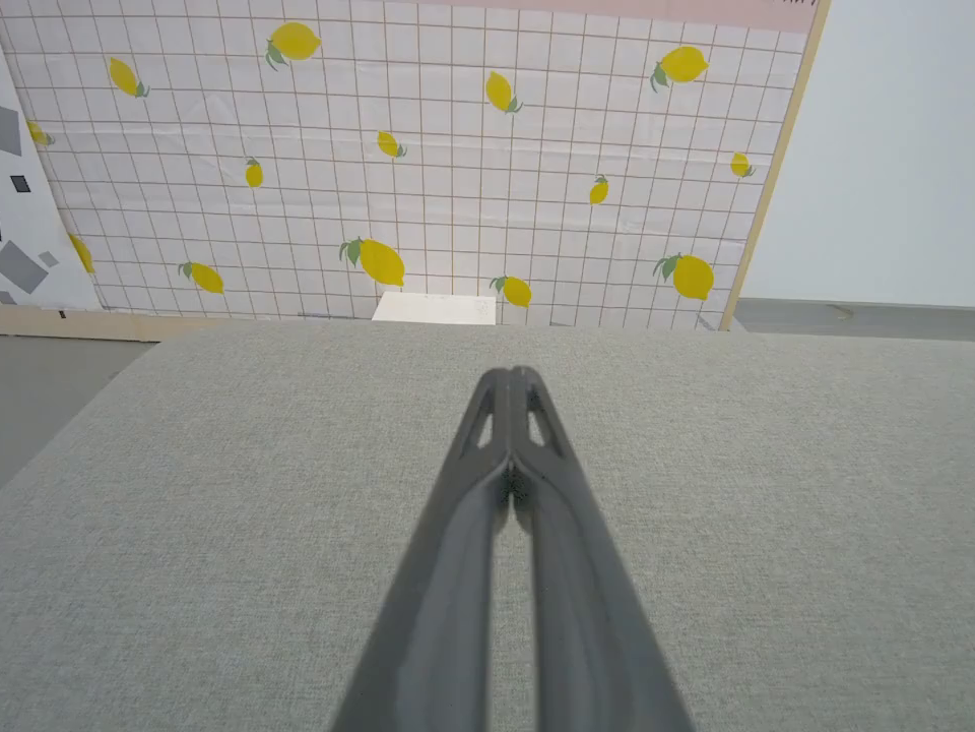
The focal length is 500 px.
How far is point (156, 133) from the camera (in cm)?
82.5
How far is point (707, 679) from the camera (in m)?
0.205
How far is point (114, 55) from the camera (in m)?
0.760
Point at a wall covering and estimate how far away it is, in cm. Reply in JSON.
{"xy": [314, 154], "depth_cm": 84.8}
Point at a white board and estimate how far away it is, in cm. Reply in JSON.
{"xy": [960, 194], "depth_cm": 103.3}
